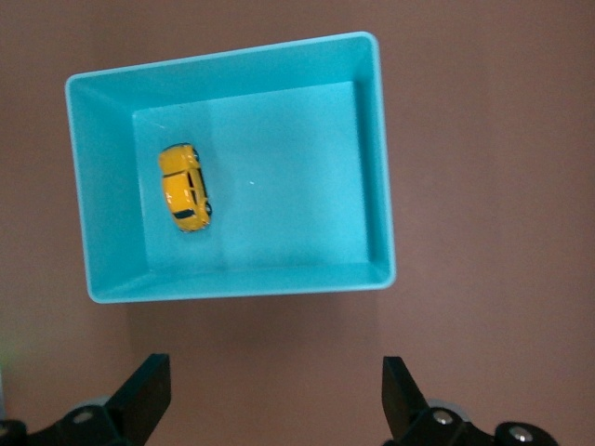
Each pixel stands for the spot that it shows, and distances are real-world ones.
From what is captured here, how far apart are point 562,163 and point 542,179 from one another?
0.028 metres

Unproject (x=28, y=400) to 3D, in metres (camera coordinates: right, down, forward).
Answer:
(-0.392, 0.249, 0.516)

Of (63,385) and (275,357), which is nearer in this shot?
(275,357)

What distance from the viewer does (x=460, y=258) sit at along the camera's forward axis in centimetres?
42.8

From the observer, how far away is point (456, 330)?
433 millimetres

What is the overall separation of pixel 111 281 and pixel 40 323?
0.200m

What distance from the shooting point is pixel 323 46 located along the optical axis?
337 millimetres

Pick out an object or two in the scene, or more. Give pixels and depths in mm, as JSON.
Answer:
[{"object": "bin", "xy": [385, 186], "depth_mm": 344}]

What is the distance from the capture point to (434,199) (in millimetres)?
428

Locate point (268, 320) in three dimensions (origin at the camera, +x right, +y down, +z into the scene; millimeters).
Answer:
(-41, 120, 463)

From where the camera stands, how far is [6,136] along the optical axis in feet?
1.630

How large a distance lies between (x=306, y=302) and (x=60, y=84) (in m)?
0.440

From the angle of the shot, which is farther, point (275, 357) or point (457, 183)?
point (275, 357)

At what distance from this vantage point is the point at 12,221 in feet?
1.649

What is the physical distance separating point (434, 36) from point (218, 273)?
38.4 centimetres

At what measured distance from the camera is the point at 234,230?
0.461 meters

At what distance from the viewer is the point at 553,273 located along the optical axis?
415 mm

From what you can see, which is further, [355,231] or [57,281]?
[57,281]
